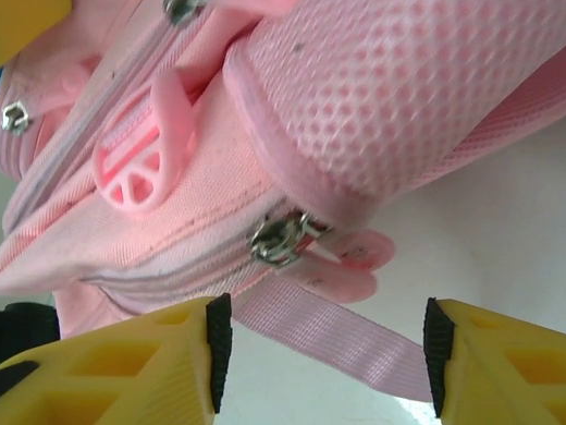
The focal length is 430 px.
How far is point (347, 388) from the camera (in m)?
0.268
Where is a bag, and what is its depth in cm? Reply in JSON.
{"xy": [322, 58], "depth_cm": 9.2}
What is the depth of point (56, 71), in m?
0.163
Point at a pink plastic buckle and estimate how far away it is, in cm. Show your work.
Location: (139, 153)
Endpoints: (113, 205), (180, 80)
Size in the image = √((180 - 113)² + (205 - 80)²) = 142 px
Physical size ≈ 3.8 cm
Depth = focal length × physical size / size in the image = 430 × 3.8 / 142 = 11.5 cm
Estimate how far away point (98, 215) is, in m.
0.128
